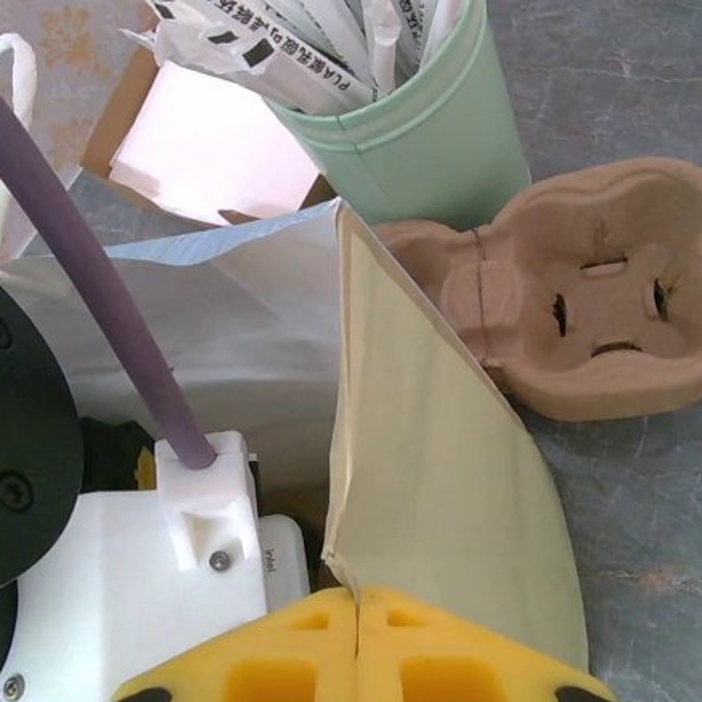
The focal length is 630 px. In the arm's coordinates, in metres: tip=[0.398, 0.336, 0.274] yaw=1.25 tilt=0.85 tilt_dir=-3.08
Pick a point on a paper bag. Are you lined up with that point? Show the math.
Paper bag: at (415, 469)
Going straight down, the gripper lands at: (556, 596)
Error right in the picture ~ 0.001 m
Error up in the picture ~ 0.025 m
Picture right, in the arm's axes = (cos(yaw), sin(yaw)) = (cos(1.25), sin(1.25)) = (0.315, 0.949)
Picture up, in the arm's axes = (-sin(yaw), cos(yaw)) = (-0.949, 0.315)
Move = error right * picture right + error up * picture up = 0.001 * (0.315, 0.949) + 0.025 * (-0.949, 0.315) = (-0.023, 0.009) m
New position = tip + move = (0.398, 0.336) + (-0.023, 0.009) = (0.375, 0.345) m
Length of the move = sqrt((-0.023)**2 + 0.009**2) = 0.025 m
Lined up (within 0.02 m)? 0.025 >= 0.02, so no
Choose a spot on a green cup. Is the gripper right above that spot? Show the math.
Green cup: at (434, 151)
Going straight down, the gripper lands at: (556, 596)
Error right in the picture ~ -0.023 m
Error up in the picture ~ 0.188 m
Picture right, in the arm's axes = (cos(yaw), sin(yaw)) = (cos(1.25), sin(1.25)) = (0.315, 0.949)
Picture up, in the arm's axes = (-sin(yaw), cos(yaw)) = (-0.949, 0.315)
Move = error right * picture right + error up * picture up = -0.023 * (0.315, 0.949) + 0.188 * (-0.949, 0.315) = (-0.186, 0.037) m
New position = tip + move = (0.398, 0.336) + (-0.186, 0.037) = (0.212, 0.373) m
Length of the move = sqrt((-0.186)**2 + 0.037**2) = 0.190 m
Lined up (within 0.02 m)? 0.190 >= 0.02, so no
